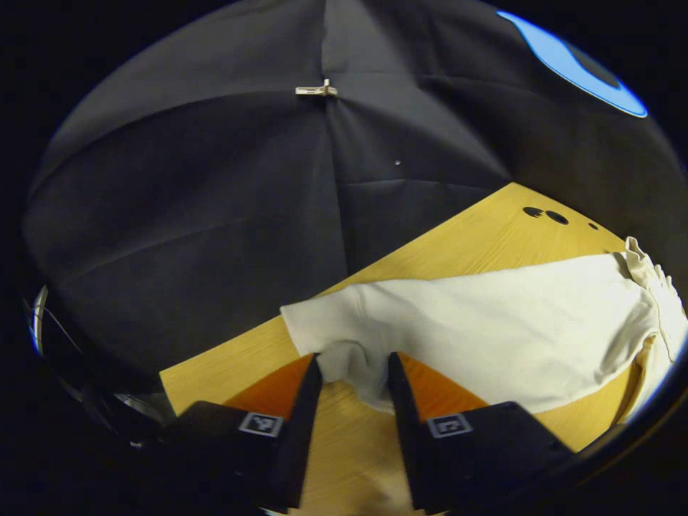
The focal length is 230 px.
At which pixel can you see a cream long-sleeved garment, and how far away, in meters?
(488, 322), 0.153 meters

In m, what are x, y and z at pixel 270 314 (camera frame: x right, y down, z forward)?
(-0.208, 0.177, 0.603)

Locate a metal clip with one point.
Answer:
(316,90)

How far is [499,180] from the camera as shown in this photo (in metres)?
0.434

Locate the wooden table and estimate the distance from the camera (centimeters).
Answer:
(466,240), 26.6 centimeters

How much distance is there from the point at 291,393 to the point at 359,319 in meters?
0.087

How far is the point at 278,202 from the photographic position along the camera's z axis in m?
0.473

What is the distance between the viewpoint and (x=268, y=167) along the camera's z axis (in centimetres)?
42.2

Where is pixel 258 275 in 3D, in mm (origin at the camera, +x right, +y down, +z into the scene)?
(-211, 48, 534)

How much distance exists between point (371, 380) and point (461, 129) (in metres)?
0.559

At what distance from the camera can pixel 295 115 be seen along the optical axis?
1.255 ft

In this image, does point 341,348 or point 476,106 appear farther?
point 476,106

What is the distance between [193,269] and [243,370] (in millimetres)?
405

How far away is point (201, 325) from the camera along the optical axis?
0.516 metres

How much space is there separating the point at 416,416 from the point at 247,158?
1.622 ft

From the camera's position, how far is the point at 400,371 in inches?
4.40

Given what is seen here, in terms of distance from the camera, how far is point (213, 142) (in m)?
0.335

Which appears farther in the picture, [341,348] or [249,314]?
[249,314]

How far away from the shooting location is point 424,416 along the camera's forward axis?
6.9cm

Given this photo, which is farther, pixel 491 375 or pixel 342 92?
pixel 342 92
